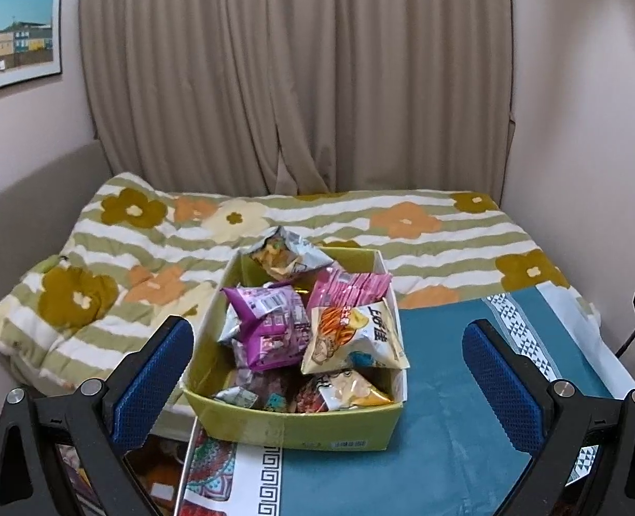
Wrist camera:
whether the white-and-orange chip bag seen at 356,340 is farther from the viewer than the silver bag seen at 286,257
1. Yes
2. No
2. No
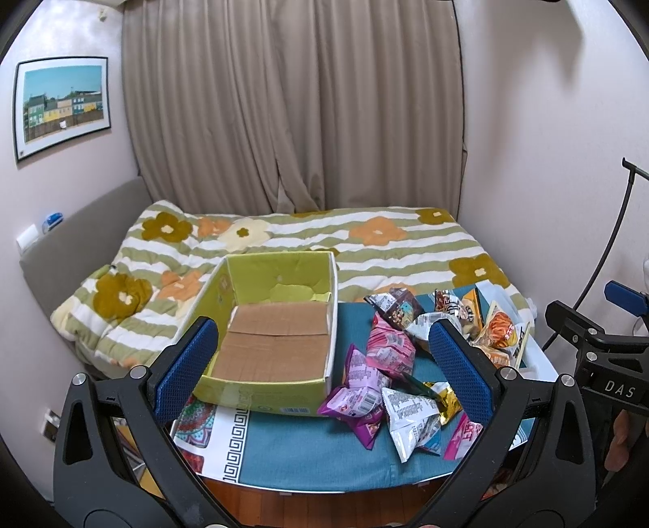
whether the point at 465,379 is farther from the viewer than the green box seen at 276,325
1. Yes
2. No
2. No
